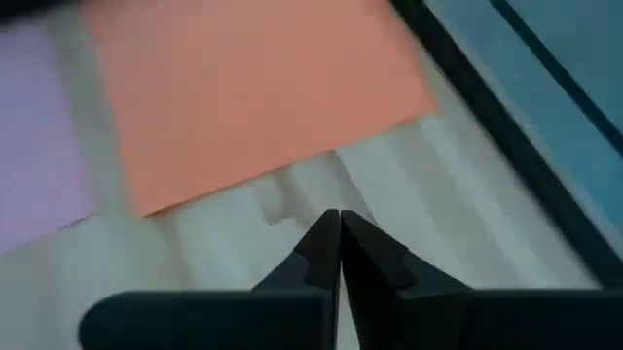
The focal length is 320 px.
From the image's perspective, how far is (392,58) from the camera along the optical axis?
0.333 m

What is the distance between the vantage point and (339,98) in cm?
31.9

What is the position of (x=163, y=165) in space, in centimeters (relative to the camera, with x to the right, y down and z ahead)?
(-13.9, -1.0, 29.5)

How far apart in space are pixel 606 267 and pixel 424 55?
25.4 centimetres

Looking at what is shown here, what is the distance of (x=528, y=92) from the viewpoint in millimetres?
1253

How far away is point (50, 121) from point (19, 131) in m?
0.028

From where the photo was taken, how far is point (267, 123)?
30.9cm

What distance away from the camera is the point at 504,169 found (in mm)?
300

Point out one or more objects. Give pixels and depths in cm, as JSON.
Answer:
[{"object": "pink sheet", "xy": [39, 137], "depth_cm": 30.1}, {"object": "orange sheet", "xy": [252, 87], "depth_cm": 32.0}]

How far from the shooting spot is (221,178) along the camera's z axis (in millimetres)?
292

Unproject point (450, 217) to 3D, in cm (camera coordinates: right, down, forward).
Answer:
(12.6, 3.8, 28.7)

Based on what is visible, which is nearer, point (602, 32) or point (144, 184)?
point (144, 184)

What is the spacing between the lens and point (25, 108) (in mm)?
309

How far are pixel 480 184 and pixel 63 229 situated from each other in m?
0.380

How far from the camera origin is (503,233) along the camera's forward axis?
283mm

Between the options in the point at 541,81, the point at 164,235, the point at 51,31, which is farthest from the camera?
the point at 541,81

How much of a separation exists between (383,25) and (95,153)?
32.1cm

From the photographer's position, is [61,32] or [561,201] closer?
[561,201]
